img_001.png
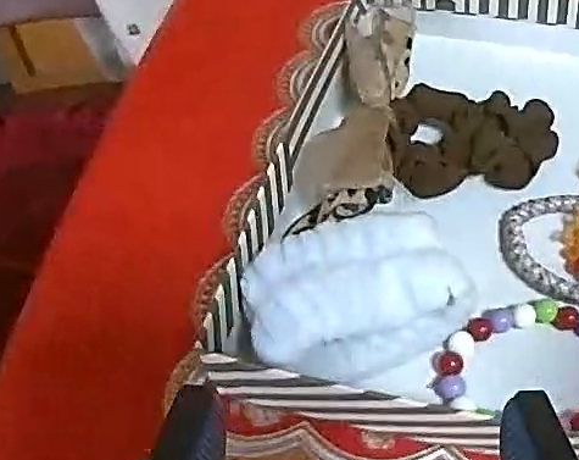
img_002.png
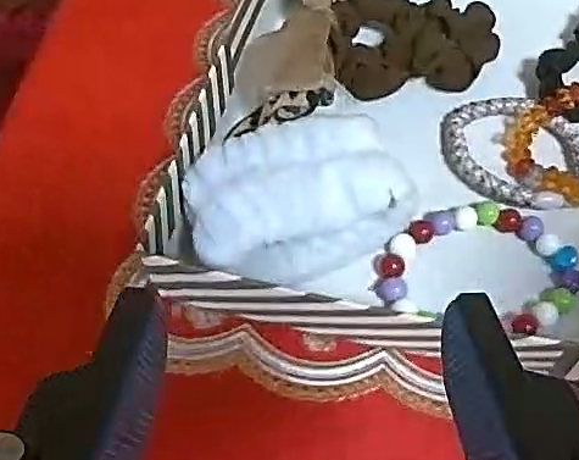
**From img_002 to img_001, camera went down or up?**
up

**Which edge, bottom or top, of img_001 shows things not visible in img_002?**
top

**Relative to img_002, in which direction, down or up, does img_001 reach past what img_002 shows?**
up

